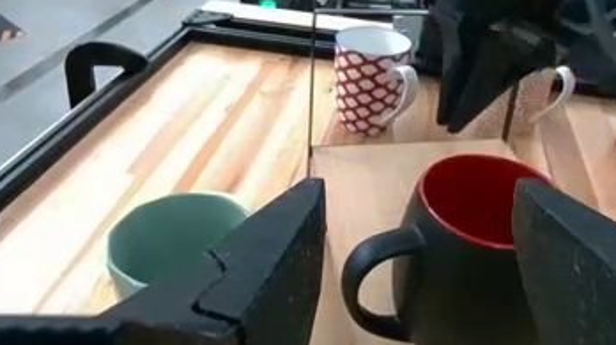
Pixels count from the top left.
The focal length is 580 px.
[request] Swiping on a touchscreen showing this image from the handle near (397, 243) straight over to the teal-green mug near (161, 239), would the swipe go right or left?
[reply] left
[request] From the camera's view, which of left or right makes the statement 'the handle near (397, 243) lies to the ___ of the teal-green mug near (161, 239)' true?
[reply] right
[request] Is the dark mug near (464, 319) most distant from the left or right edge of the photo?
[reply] left
